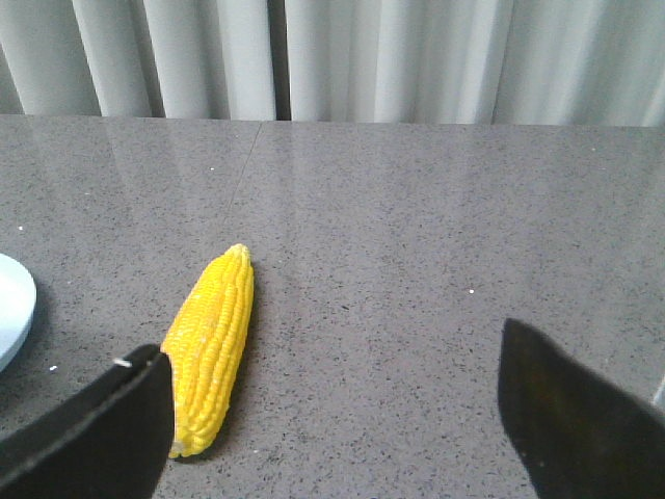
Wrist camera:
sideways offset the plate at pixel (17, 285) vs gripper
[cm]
left 25.0
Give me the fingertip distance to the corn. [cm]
21.9
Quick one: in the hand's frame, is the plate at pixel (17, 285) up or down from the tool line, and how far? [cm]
down 10.6
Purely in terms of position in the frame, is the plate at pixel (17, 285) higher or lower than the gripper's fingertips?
higher
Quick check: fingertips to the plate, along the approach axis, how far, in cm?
26.6
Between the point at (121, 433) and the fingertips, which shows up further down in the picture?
the point at (121, 433)
